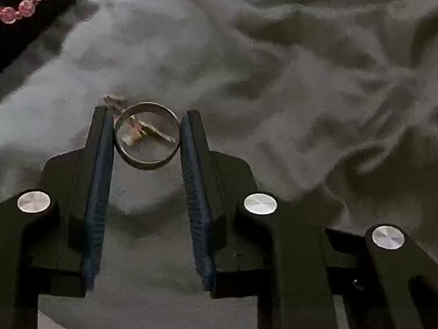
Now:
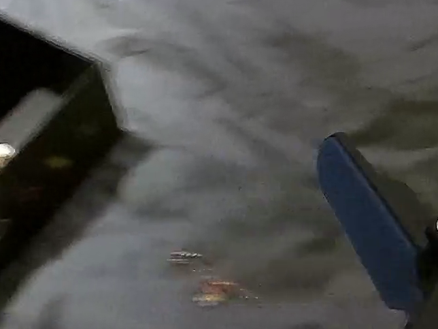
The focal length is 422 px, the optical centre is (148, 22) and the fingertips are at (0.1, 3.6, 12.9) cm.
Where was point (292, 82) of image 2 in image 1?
out of view
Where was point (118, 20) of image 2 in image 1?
out of view
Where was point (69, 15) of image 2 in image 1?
out of view
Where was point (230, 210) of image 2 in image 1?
[159, 57]
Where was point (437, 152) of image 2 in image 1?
[378, 8]
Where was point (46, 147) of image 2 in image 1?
out of view
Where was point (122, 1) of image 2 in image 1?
out of view
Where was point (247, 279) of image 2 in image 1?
[168, 120]
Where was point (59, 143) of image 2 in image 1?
out of view
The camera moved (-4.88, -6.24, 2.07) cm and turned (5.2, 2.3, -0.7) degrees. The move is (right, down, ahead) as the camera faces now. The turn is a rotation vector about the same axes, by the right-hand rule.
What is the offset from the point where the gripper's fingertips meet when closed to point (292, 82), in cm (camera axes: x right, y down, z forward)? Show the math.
In image 1: out of view, so can't triangulate
Depth ≈ 27.0 cm
Right of the camera ≈ 9.6 cm
Down from the camera ≈ 4.0 cm
From the fingertips = (right, down, depth) - fingertips = (9.6, 4.0, 27.0) - (0.1, 3.6, 12.9) = (9.5, 0.4, 14.1) cm
Between the fingers? no
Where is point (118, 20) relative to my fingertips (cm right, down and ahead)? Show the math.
In image 1: out of view, so can't triangulate
Depth ≈ 33.2 cm
Right of the camera = (x - centre x) × depth / focal length = (118 - 148) × 33.2 / 422 = -2.4 cm
Down from the camera = (y - centre y) × depth / focal length = (20 - 22) × 33.2 / 422 = -0.2 cm
From the fingertips = (right, down, depth) - fingertips = (-2.4, -0.2, 33.2) - (0.1, 3.6, 12.9) = (-2.5, -3.8, 20.3) cm
Between the fingers? no
